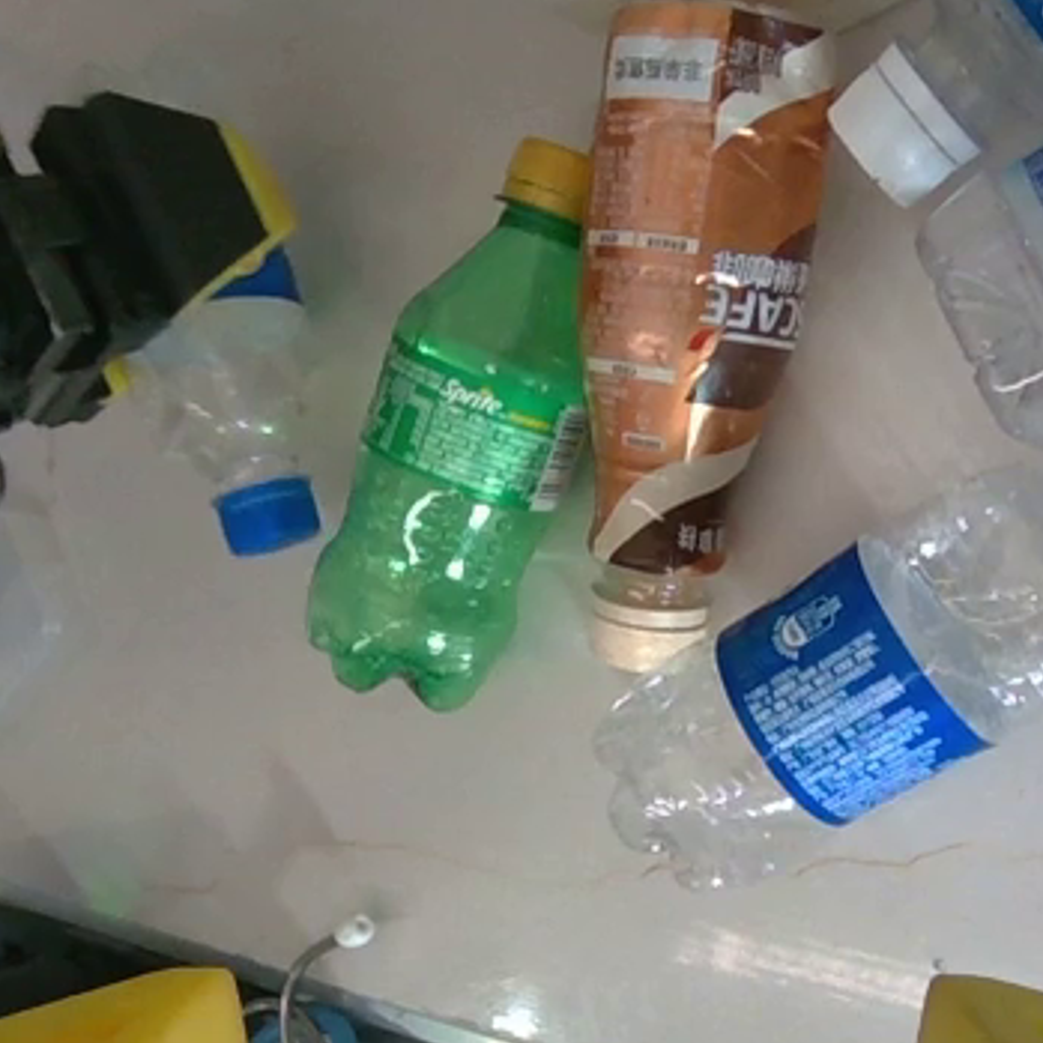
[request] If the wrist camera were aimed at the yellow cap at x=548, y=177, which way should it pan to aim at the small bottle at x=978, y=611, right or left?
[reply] right
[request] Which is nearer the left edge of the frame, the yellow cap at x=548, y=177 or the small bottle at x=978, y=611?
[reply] the yellow cap
